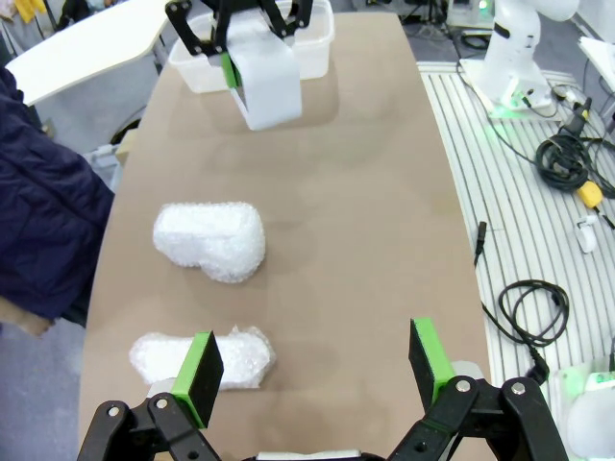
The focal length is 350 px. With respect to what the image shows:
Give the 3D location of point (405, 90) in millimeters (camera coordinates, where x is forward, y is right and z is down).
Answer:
(626, 183, -283)

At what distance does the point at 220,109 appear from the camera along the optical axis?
65.0 centimetres

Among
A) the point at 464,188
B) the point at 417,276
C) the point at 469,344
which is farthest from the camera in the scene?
the point at 464,188

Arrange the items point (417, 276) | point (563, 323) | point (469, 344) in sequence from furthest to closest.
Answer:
point (563, 323)
point (417, 276)
point (469, 344)

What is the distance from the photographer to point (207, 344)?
0.406 feet

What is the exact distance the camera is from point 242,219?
43.2cm

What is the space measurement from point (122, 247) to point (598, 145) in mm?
1124

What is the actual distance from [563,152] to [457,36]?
194.8 centimetres

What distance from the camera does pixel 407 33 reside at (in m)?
2.14

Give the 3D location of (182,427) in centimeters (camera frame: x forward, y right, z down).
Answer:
(7.9, -3.4, 5.1)

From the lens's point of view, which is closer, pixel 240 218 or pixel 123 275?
pixel 240 218

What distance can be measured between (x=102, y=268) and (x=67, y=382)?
1394mm

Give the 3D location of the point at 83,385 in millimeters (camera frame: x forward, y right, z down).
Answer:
(427, -355, 233)

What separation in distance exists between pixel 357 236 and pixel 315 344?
0.536 ft

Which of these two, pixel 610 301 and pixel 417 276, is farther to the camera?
pixel 610 301

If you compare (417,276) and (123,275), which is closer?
(417,276)

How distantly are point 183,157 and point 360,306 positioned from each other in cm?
41.0

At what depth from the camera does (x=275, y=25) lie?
276 millimetres

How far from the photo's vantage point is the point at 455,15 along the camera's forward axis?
2.04m

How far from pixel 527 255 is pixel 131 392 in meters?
0.72

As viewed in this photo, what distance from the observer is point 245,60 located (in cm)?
25.0

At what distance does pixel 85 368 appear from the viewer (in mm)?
440

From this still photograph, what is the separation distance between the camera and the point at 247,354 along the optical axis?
1.168 ft
